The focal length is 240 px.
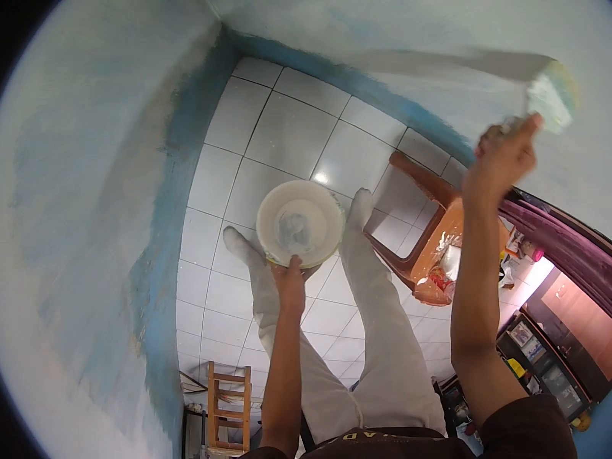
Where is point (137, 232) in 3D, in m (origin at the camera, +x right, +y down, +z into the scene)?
(-0.447, 0.004, 0.502)

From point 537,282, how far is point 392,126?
2.33 m

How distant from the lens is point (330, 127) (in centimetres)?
87.2

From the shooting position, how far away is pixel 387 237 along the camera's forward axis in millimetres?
1101

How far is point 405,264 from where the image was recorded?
751mm

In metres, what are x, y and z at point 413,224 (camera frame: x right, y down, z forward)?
(0.539, -0.029, 1.099)

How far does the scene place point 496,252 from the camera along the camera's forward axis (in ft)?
0.73

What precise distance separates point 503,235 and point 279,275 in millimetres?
847

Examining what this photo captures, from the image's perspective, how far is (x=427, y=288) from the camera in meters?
0.78

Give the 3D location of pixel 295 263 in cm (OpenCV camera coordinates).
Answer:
(-2.0, 6.6, 45.7)

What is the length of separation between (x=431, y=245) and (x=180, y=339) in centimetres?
150.9

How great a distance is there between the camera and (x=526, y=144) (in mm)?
156

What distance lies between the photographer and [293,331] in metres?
0.41

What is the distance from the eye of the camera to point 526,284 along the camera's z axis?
156.5 cm

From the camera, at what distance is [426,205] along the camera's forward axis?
1074mm
